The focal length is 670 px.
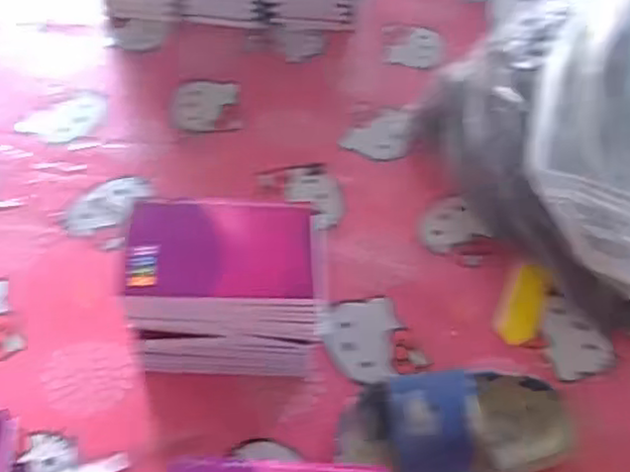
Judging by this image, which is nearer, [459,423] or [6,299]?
[459,423]

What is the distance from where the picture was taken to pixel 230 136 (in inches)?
27.88

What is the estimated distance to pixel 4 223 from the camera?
0.59 metres

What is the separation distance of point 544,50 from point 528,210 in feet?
0.44

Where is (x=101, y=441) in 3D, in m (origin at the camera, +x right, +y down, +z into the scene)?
(-0.154, 0.149, 0.482)

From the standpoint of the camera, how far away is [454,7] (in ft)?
2.85

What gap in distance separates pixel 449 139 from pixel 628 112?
0.557 ft

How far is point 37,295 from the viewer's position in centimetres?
55.4

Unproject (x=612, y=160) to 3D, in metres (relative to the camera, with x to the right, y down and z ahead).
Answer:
(0.229, -0.058, 0.522)

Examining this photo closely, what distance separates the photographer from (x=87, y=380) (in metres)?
0.51

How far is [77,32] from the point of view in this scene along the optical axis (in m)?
0.76

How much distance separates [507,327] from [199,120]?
368 millimetres

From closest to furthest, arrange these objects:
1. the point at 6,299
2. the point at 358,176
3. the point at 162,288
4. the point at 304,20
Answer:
the point at 162,288 < the point at 6,299 < the point at 358,176 < the point at 304,20

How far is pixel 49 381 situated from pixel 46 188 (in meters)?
0.20

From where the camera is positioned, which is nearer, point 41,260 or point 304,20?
point 41,260

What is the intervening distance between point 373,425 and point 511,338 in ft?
0.52

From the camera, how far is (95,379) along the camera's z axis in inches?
20.04

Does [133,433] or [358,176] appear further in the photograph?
[358,176]

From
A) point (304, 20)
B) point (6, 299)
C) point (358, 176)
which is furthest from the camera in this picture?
point (304, 20)

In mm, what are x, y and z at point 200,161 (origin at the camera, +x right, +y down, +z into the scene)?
(-115, -75, 677)

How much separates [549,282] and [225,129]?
0.36 meters

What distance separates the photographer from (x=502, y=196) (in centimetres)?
59.9

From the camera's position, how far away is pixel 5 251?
573mm
